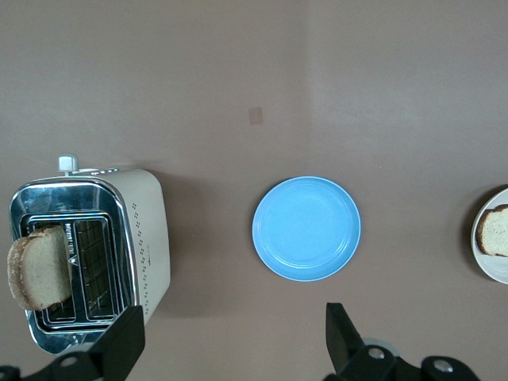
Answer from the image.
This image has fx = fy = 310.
Q: Tell me whether the jaws would still fall short of the blue plate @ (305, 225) once pushed 8 in along their axis. Yes or no?
A: yes
Q: Determine if the end effector, advanced 6 in along its pointing direction, would still be short of the bread slice @ (40, 278). Yes or no?
A: yes
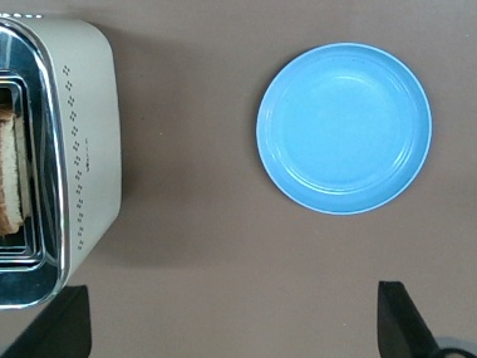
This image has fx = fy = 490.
Q: Tell me whether the jaws would still fall short of the blue plate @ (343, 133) once pushed 8 in along their axis. Yes or no?
A: yes
Q: Determine if the end effector, advanced 20 in along its pointing direction, would still be short of the toaster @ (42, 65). Yes or no?
A: no
